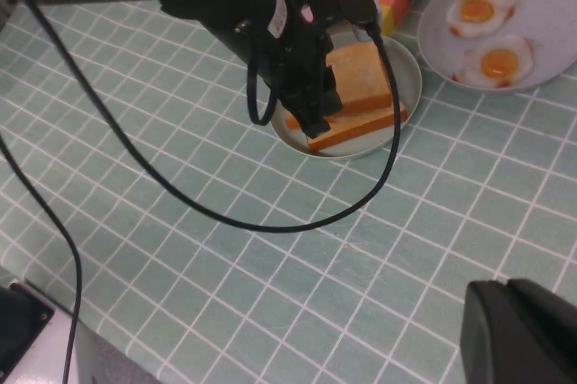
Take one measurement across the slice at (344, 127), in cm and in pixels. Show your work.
Actual size ≈ 10.2 cm
Edge pixels: (307, 141), (393, 110)
Apparent size = √((393 - 307)² + (141 - 110)²) = 91 px
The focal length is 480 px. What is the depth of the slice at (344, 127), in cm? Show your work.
Depth = focal length · actual size / apparent size = 480 · 10.2 / 91 = 53.8 cm
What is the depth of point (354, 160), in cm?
55.5
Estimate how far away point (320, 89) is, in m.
0.457
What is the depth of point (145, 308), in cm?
54.2
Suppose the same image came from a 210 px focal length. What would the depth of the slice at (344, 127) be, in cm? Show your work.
Depth = focal length · actual size / apparent size = 210 · 10.2 / 91 = 23.5 cm
